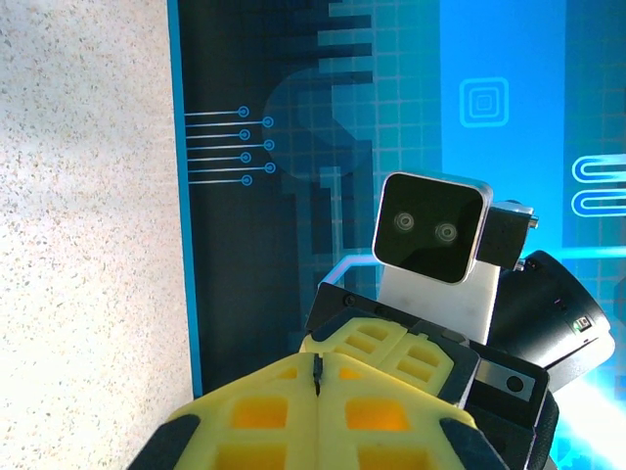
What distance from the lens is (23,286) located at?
0.269 meters

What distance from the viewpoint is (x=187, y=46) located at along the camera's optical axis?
24.17 inches

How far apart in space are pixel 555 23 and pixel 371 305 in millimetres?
650

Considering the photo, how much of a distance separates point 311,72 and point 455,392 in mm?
585

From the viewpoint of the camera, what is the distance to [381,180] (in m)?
0.619

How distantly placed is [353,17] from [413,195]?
551 millimetres

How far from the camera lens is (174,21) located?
0.589m

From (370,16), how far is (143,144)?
0.404 meters

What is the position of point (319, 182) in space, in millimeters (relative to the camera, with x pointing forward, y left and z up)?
(623, -11, 84)

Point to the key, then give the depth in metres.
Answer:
(318, 373), 0.078 metres

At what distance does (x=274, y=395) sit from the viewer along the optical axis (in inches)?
2.75

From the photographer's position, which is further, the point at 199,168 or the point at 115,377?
the point at 199,168

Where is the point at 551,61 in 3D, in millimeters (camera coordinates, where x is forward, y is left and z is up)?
(589, -373, 271)

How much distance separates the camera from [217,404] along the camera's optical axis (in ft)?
0.216

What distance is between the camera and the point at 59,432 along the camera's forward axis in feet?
0.973

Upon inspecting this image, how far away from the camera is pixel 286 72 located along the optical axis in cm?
61.1

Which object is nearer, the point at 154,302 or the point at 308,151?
the point at 154,302

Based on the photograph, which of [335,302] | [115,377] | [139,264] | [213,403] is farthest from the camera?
[139,264]
